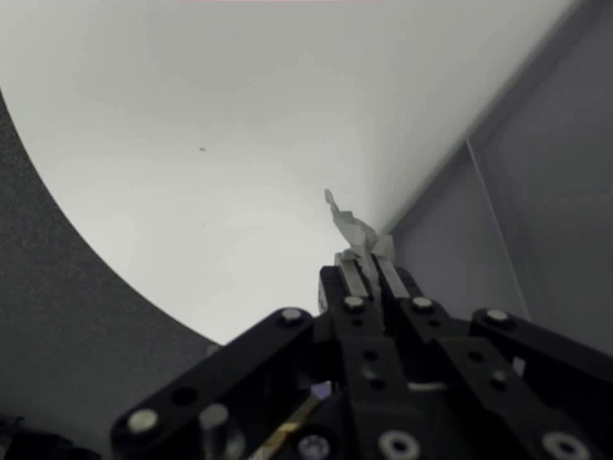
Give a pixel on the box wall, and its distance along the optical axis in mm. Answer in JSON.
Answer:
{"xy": [589, 167], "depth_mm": 315}

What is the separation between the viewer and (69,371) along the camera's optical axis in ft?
9.488

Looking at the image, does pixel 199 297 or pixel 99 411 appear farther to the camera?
pixel 99 411

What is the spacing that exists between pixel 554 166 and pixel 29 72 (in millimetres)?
490

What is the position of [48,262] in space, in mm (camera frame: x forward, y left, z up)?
(1956, 1198, -153)

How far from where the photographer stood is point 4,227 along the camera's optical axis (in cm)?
178.2

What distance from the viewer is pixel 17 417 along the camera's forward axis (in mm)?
3760

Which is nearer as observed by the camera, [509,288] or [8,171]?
[509,288]

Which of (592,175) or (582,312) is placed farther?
(592,175)

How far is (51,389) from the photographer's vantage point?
316.9cm

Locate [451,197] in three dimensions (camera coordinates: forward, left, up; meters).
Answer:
(0.464, -0.149, 0.034)

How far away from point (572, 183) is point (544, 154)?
0.146ft

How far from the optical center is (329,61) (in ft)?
1.339

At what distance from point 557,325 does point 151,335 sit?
2.427 metres

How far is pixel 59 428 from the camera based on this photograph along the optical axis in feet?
12.793

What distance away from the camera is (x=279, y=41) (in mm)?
396

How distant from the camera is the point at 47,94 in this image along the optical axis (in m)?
0.446

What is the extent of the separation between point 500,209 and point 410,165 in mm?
135
